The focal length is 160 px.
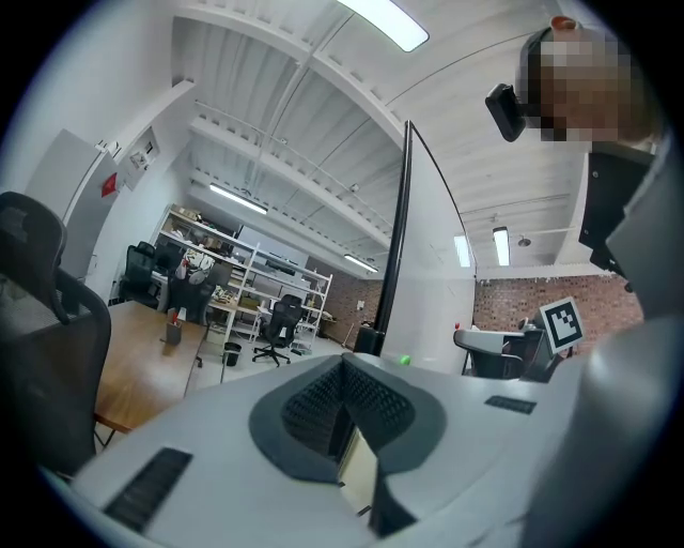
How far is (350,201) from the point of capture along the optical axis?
10.399 ft

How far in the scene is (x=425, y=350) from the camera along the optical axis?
1.305ft

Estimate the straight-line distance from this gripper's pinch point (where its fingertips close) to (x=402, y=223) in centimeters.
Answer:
28.2

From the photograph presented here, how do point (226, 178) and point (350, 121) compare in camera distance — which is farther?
point (226, 178)

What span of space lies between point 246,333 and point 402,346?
459.5 centimetres

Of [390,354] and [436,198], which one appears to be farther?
[436,198]

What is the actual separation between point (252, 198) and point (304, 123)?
2.94 m

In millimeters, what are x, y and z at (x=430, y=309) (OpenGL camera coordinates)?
(236, -103, -410)

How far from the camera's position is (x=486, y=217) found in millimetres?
2332

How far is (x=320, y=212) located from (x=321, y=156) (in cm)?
175.4

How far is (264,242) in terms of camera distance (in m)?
6.00

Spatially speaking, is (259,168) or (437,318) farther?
(259,168)

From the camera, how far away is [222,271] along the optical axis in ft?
9.82

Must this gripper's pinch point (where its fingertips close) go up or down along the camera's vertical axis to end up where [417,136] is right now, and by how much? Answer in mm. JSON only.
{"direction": "up", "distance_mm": 545}

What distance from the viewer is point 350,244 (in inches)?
212.07

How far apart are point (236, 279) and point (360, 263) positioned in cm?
384.2

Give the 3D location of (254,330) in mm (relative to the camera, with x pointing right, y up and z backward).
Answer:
(-2239, -1450, -3629)

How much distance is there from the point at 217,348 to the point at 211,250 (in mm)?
2391

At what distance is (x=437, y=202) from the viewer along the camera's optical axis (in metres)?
0.50

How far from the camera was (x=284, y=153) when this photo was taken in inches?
89.15

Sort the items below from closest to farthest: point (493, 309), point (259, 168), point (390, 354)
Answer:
point (390, 354), point (259, 168), point (493, 309)

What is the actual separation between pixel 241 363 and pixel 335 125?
3.86 m

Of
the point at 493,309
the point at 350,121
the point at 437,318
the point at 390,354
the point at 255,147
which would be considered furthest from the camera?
the point at 493,309

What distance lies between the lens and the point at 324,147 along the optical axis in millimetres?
2023

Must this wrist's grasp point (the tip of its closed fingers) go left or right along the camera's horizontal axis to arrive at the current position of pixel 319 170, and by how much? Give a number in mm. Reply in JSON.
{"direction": "left", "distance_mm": 447}

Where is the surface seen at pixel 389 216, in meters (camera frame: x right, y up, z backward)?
(0.963, 1.187, -3.280)

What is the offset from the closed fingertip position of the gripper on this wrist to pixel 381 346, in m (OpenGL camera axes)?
(0.047, -0.058, -0.118)
